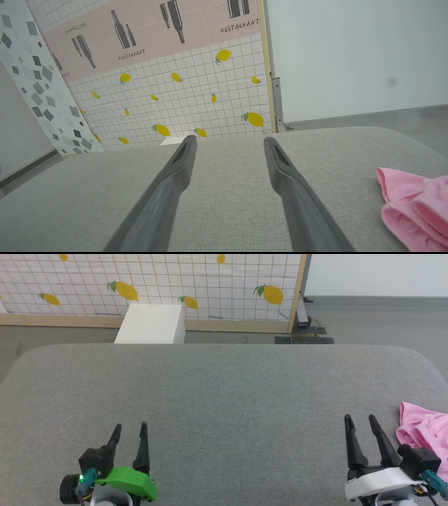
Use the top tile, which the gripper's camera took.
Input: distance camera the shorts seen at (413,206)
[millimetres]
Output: 178 mm
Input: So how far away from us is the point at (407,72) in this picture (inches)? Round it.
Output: 31 in
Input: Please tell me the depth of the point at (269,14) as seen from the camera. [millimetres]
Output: 808 mm
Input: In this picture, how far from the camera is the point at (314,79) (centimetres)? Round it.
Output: 88 cm
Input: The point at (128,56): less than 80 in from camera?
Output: yes
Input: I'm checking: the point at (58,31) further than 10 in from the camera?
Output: yes
